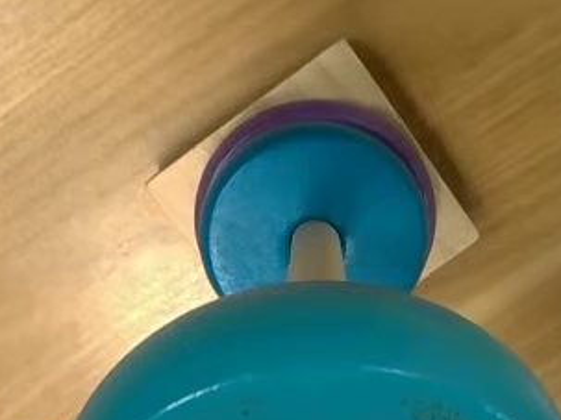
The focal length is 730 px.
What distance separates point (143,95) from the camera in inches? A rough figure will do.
10
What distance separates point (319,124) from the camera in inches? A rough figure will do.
8
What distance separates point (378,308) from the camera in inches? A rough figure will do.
3
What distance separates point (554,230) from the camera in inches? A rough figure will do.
11
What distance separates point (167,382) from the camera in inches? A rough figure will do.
3
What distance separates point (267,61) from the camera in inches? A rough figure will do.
10
